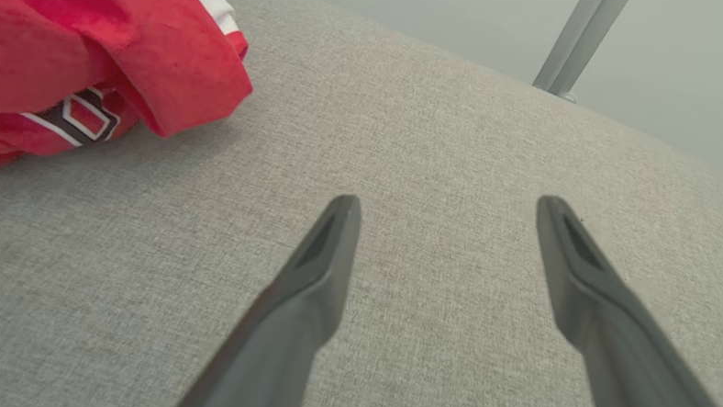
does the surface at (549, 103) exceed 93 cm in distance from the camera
nope
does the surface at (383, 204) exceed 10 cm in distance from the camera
yep
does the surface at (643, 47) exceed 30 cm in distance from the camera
yep
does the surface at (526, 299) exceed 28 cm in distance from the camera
nope
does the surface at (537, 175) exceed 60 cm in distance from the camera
nope
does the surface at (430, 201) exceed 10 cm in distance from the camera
yep
